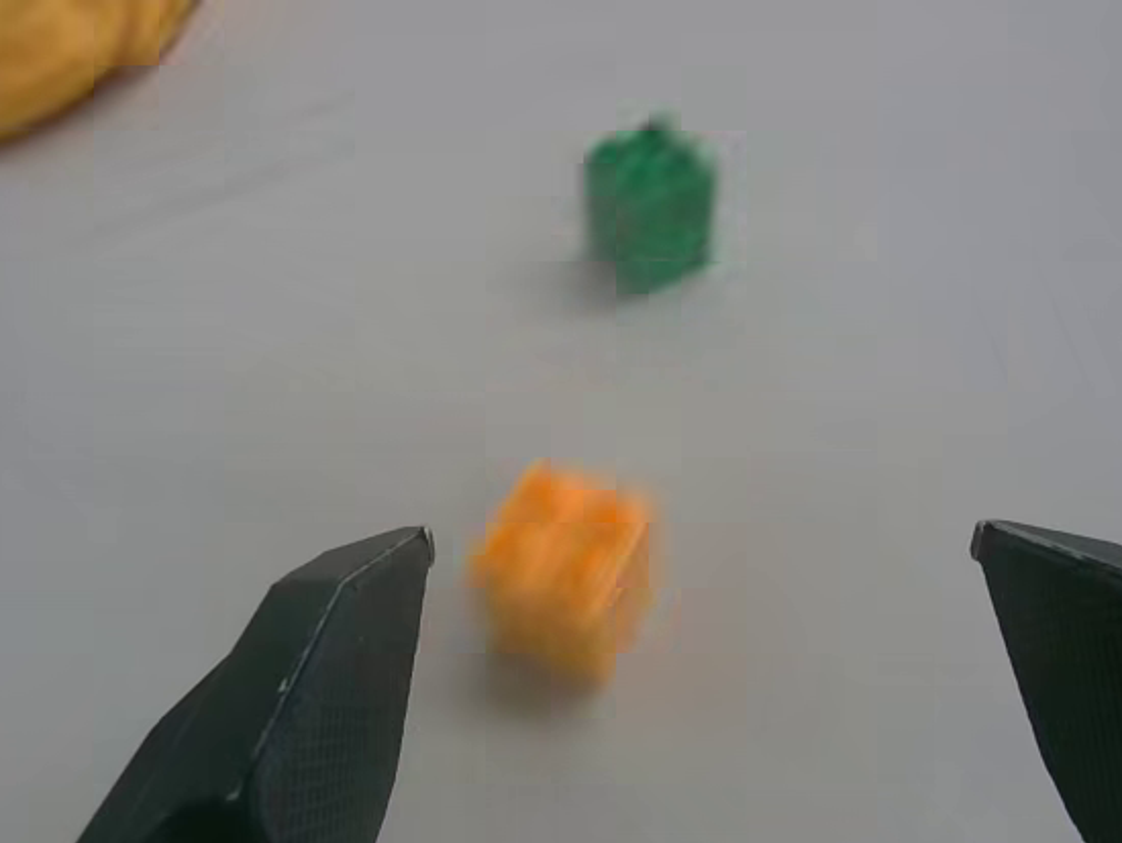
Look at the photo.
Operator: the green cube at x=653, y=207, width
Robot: 0.044 m.
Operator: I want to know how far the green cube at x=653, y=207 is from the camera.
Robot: 0.248 m.
